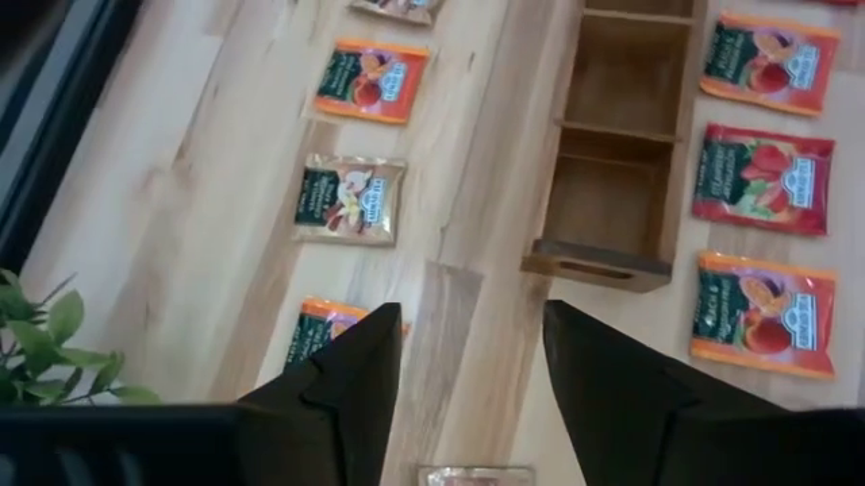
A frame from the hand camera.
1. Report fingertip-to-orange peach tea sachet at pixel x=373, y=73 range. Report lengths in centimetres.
~27.9 centimeters
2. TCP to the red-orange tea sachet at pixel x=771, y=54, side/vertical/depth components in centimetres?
21.6 centimeters right, 7.8 centimeters up, 22.3 centimeters forward
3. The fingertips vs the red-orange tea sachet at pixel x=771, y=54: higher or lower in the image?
lower
